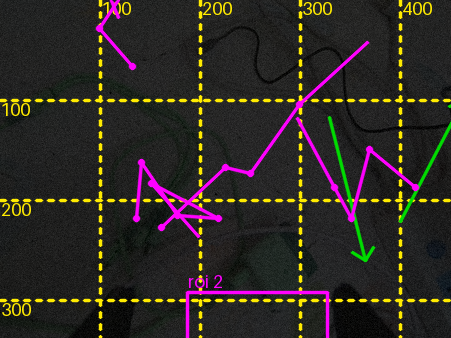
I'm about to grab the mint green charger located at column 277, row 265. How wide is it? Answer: 49 millimeters.
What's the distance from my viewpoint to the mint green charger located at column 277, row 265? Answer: 221 millimeters.
